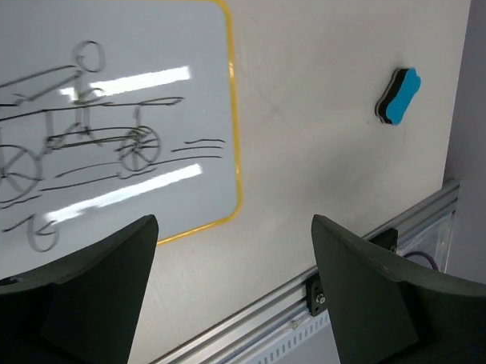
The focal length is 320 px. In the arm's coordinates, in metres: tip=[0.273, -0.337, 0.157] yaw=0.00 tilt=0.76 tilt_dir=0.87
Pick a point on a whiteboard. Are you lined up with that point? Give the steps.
Whiteboard: at (107, 114)
Spot straight below the gripper: (134, 163)
Offset right in the picture ≈ -0.016 m
Offset up in the picture ≈ 0.042 m
Picture right, in the arm's axes = (cos(yaw), sin(yaw)) = (cos(0.00), sin(0.00)) = (1.000, 0.000)
Picture up, in the arm's axes = (-sin(yaw), cos(yaw)) = (0.000, 1.000)
Move = offset right · picture right + offset up · picture up = -0.016 · (1.000, 0.000) + 0.042 · (0.000, 1.000) = (-0.016, 0.042) m
Goal = tip + move = (0.273, -0.337) + (-0.016, 0.042) = (0.257, -0.295) m
Distance to move = √((-0.016)² + 0.042²) = 0.045 m
Lined up (within 0.02 m)? 0.045 ≥ 0.02, so no
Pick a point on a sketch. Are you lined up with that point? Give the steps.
Sketch: at (14, 167)
Spot straight below the gripper: (134, 163)
Offset right in the picture ≈ -0.082 m
Offset up in the picture ≈ 0.008 m
Picture right, in the arm's axes = (cos(yaw), sin(yaw)) = (cos(0.00), sin(0.00)) = (1.000, 0.000)
Picture up, in the arm's axes = (-sin(yaw), cos(yaw)) = (0.000, 1.000)
Move = offset right · picture right + offset up · picture up = -0.082 · (1.000, 0.000) + 0.008 · (0.000, 1.000) = (-0.082, 0.008) m
Goal = tip + move = (0.273, -0.337) + (-0.082, 0.008) = (0.191, -0.329) m
Distance to move = √((-0.082)² + 0.008²) = 0.082 m
Lined up (within 0.02 m)? 0.082 ≥ 0.02, so no
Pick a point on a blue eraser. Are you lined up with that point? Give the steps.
Blue eraser: at (404, 84)
Spot straight below the gripper: (134, 163)
Offset right in the picture ≈ 0.345 m
Offset up in the picture ≈ 0.064 m
Picture right, in the arm's axes = (cos(yaw), sin(yaw)) = (cos(0.00), sin(0.00)) = (1.000, 0.000)
Picture up, in the arm's axes = (-sin(yaw), cos(yaw)) = (0.000, 1.000)
Move = offset right · picture right + offset up · picture up = 0.345 · (1.000, 0.000) + 0.064 · (0.000, 1.000) = (0.345, 0.064) m
Goal = tip + move = (0.273, -0.337) + (0.345, 0.064) = (0.618, -0.273) m
Distance to move = √(0.345² + 0.064²) = 0.351 m
Lined up (within 0.02 m)? 0.351 ≥ 0.02, so no
